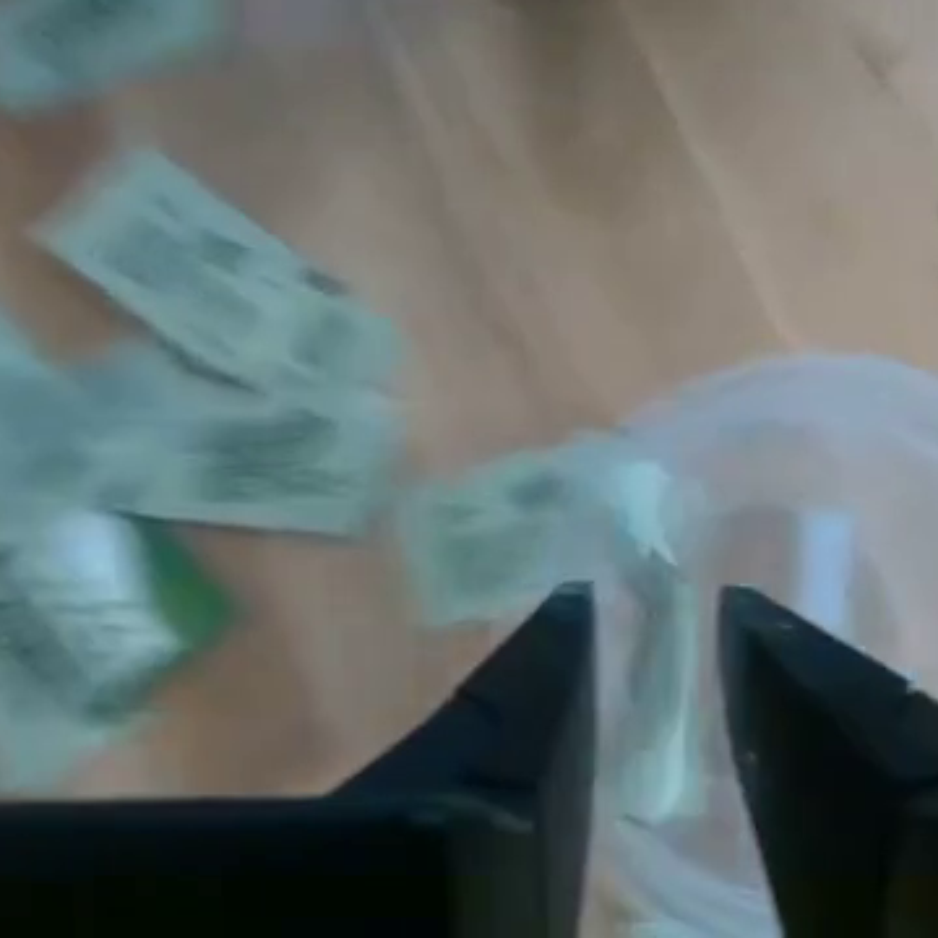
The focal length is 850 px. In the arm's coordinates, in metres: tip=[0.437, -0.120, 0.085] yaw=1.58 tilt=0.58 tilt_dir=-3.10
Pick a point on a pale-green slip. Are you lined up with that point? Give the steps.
Pale-green slip: pixel (639, 535)
Going straight down, the gripper lands at: (635, 634)
Gap right in the picture: about 0.000 m
Gap up in the picture: about 0.023 m
Picture right, in the arm's axes = (cos(yaw), sin(yaw)) = (cos(1.58), sin(1.58)) = (-0.009, 1.000)
Picture up, in the arm's axes = (-sin(yaw), cos(yaw)) = (-1.000, -0.009)
Move = gap right * picture right + gap up * picture up = 0.000 * (-0.009, 1.000) + 0.023 * (-1.000, -0.009) = (-0.023, 0.000) m
Goal = tip + move = (0.437, -0.120) + (-0.023, 0.000) = (0.414, -0.120) m
Distance to move = sqrt((-0.023)^2 + 0.000^2) = 0.023 m
Lined up (within 0.02 m)? 0.023 >= 0.02, so no
